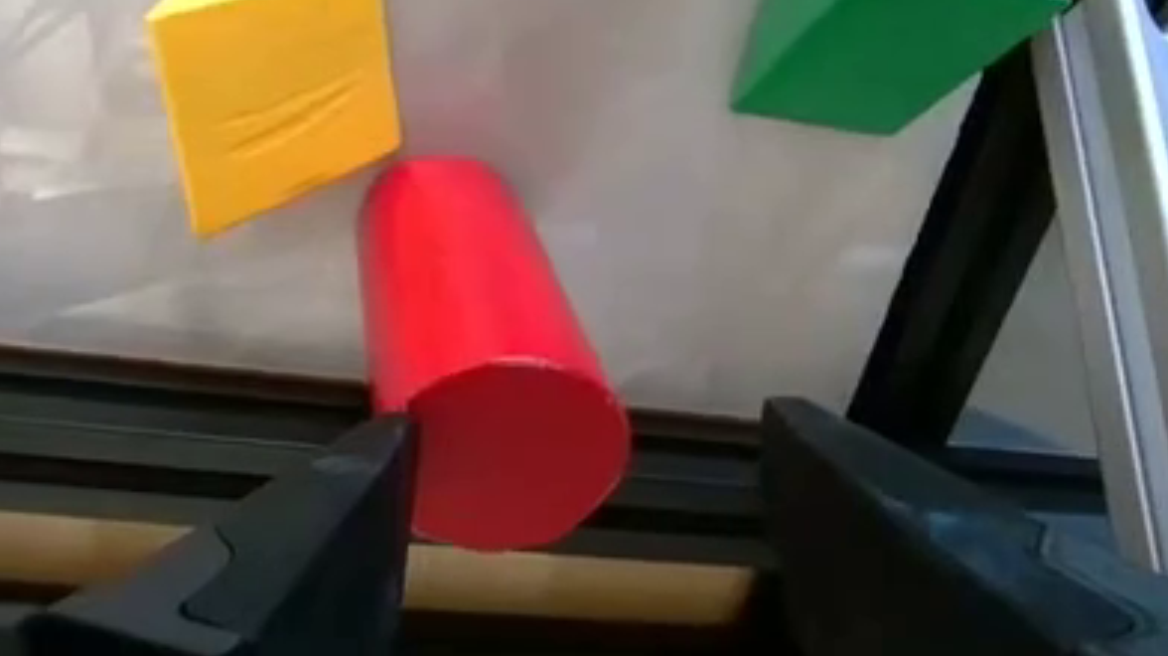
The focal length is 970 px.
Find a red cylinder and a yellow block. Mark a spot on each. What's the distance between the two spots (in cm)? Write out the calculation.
Red cylinder: pixel (484, 359), depth ≈ 11.0 cm
Yellow block: pixel (263, 34), depth ≈ 12.3 cm
Offset in the image plane ≈ 4.9 cm
Depth offset = 12.3 − 11.0 = 1.3 cm
Straight-line distance = √(offset in the image plane² + depth offset²) = √(4.9² + 1.3²) = 5.1 cm
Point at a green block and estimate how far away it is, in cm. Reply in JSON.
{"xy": [886, 25], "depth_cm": 12.8}
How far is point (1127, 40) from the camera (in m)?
0.14
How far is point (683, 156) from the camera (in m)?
0.16
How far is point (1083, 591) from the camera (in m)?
0.06
